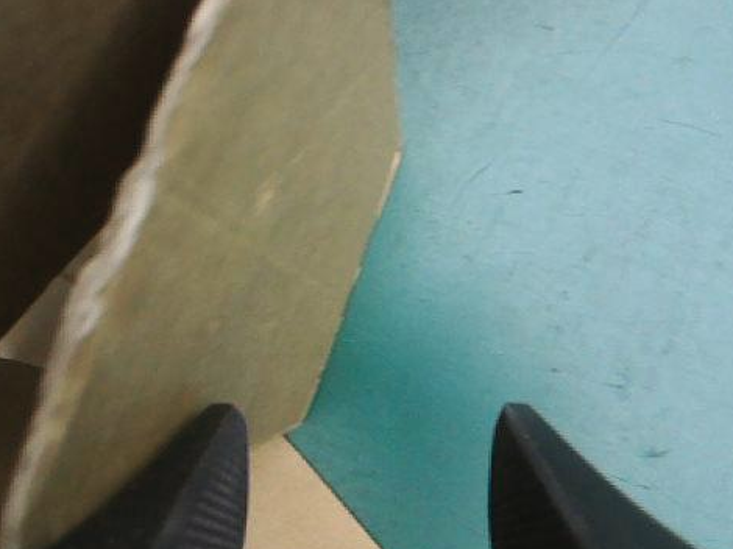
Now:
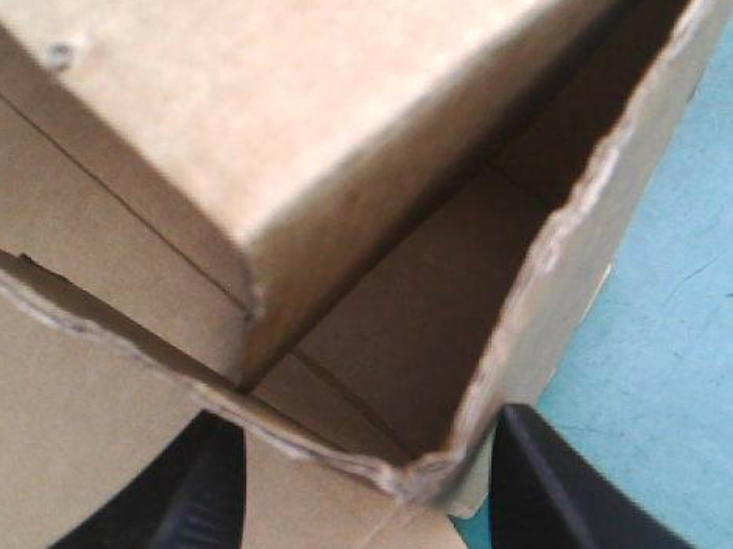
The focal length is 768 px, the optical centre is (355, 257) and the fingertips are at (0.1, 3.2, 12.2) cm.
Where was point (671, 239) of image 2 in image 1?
[454, 139]
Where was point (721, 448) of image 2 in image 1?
[512, 343]
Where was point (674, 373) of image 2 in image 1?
[465, 276]
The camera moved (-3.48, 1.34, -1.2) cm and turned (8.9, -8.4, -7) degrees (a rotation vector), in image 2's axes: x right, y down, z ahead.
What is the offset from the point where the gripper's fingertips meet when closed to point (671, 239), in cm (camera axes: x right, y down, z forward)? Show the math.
Same point in image 1: (454, 139)
Lens distortion: small
Without the rotation = (454, 139) rotated by (-8.9, 8.4, 7) degrees = (577, 278)
Shift in x = 577 - 671 = -94 px
Pixels from centre = 577 - 355 = 222 px
Depth = (focal length * move right - pixels from centre * move ahead) / shift = (768 * (-3.48) - 222 * (-1.2)) / (-94) = (-2672.64 - (-266.4)) / (-94) = -2406.24 / (-94) = 25.6 cm
Right of the camera = (x - centre x) * depth / focal length = (671 - 355) * 25.6 / 768 = 10.5 cm
Down from the camera = (y - centre y) * depth / focal length = (239 - 257) * 25.6 / 768 = -0.6 cm
From the fingertips = (right, down, depth) - fingertips = (10.5, -0.6, 25.6) - (0.1, 3.2, 12.2) = (10.4, -3.8, 13.4) cm
Would the fingertips close on that exact spot? no
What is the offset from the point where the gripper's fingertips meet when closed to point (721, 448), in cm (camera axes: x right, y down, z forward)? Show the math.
Same point in image 1: (512, 343)
Lens distortion: small
Without the rotation = (512, 343) rotated by (-8.9, 8.4, 7) degrees = (621, 501)
Shift in x = 621 - 721 = -100 px
Pixels from centre = 621 - 355 = 266 px
Depth = (focal length * move right - pixels from centre * move ahead) / shift = (768 * (-3.48) - 266 * (-1.2)) / (-100) = (-2672.64 - (-319.2)) / (-100) = -2353.44 / (-100) = 23.5 cm
Right of the camera = (x - centre x) * depth / focal length = (721 - 355) * 23.5 / 768 = 11.2 cm
Down from the camera = (y - centre y) * depth / focal length = (448 - 257) * 23.5 / 768 = 5.8 cm
From the fingertips = (right, down, depth) - fingertips = (11.2, 5.8, 23.5) - (0.1, 3.2, 12.2) = (11.1, 2.6, 11.3) cm
Would the fingertips close on that exact spot? no
